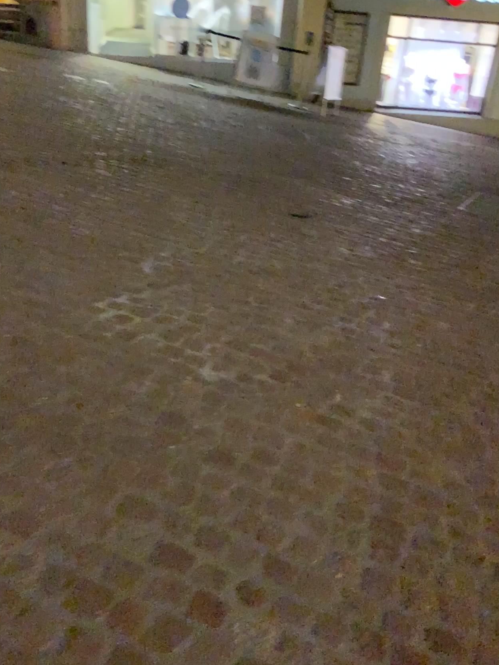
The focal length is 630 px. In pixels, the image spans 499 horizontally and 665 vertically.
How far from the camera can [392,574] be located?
168 centimetres

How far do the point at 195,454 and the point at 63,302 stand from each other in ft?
3.65

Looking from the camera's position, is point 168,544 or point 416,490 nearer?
point 168,544

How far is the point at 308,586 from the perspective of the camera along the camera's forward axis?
5.22 feet

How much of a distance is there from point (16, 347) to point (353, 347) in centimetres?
143

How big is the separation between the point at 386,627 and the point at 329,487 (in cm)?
49

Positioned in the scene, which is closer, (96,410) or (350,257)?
(96,410)

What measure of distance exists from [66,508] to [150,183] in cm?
342

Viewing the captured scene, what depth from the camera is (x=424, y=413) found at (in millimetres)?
2436

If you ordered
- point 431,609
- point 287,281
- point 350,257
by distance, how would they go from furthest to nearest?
1. point 350,257
2. point 287,281
3. point 431,609

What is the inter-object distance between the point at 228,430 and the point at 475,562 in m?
0.83

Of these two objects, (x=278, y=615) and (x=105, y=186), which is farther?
(x=105, y=186)

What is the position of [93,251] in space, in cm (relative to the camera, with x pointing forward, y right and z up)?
(331, -82, 43)

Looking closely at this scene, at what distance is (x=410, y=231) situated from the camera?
4.89 metres

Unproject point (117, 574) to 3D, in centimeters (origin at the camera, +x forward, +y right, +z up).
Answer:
(152, -32, -58)

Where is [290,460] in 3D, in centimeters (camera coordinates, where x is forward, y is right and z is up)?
(203, 13, -41)

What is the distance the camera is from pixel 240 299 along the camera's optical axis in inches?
122

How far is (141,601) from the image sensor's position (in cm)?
147

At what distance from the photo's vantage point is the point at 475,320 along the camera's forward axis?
11.2ft

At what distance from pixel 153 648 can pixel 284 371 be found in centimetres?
132

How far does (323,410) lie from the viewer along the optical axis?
233 centimetres

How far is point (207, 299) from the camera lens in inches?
119

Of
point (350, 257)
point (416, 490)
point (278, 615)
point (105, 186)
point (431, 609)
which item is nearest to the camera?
point (278, 615)
